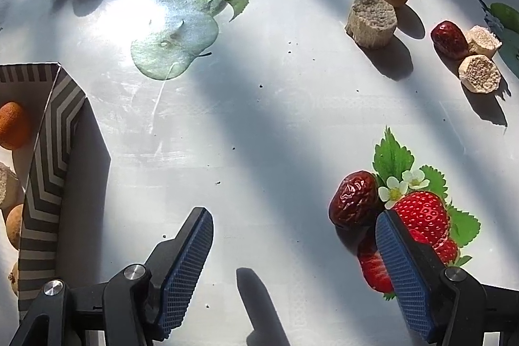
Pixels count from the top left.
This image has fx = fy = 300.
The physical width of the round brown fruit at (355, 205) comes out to 2.3 cm.
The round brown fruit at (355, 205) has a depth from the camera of 13.0 cm.
